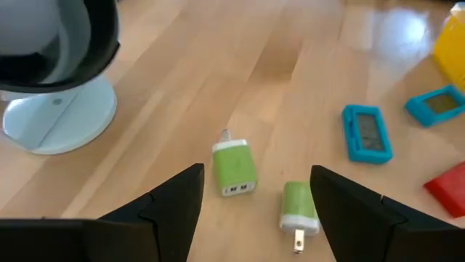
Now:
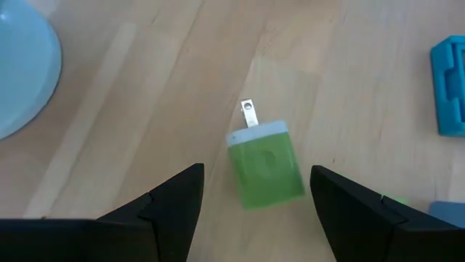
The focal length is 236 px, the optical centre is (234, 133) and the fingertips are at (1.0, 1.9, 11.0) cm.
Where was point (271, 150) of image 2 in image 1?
[238, 154]
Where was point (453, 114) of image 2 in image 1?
[353, 146]
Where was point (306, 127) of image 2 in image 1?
[264, 152]
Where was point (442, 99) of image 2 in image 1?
[348, 138]
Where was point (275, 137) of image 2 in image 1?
[240, 148]
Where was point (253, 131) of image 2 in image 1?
[227, 143]
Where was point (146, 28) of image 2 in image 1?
[169, 93]
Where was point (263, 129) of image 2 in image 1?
[233, 142]
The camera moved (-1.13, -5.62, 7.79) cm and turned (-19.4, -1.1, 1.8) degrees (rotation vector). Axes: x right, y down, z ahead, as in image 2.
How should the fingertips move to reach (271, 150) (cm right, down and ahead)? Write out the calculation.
In image 1: (238, 154)
Lens distortion: small
Without the rotation = (238, 154) rotated by (19.4, 1.1, -1.8) degrees = (242, 73)
Shift in y = 73 - 150 = -77 px
Pixels from centre = 73 - 133 = -60 px
Depth = (focal length · move down - pixels from centre · move ahead) / shift = (236 · (-5.62) - (-60) · 7.79) / (-77) = (-1326.32 - (-467.4)) / (-77) = -858.92 / (-77) = 11.2 cm
Right of the camera = (x - centre x) · depth / focal length = (271 - 234) · 11.2 / 236 = 1.8 cm
Down from the camera = (y - centre y) · depth / focal length = (150 - 133) · 11.2 / 236 = 0.8 cm
Offset = (right, down, depth) - fingertips = (1.8, 0.8, 11.2) - (1.0, 1.9, 11.0) = (0.8, -1.1, 0.2) cm
Between the fingers? maybe
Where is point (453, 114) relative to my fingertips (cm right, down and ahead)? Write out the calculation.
In image 1: (353, 146)
Lens distortion: small
Without the rotation = (353, 146) rotated by (19.4, 1.1, -1.8) degrees = (363, 60)
Shift in x = 363 - 453 = -90 px
Pixels from centre = 363 - 234 = 129 px
Depth = (focal length · move right - pixels from centre · move ahead) / shift = (236 · (-1.13) - 129 · 7.79) / (-90) = (-266.68 - 1004.91) / (-90) = -1271.59 / (-90) = 14.1 cm
Right of the camera = (x - centre x) · depth / focal length = (453 - 234) · 14.1 / 236 = 13.1 cm
Down from the camera = (y - centre y) · depth / focal length = (114 - 133) · 14.1 / 236 = -1.1 cm
Offset = (right, down, depth) - fingertips = (13.1, -1.1, 14.1) - (1.0, 1.9, 11.0) = (12.1, -3.0, 3.1) cm
Between the fingers? no
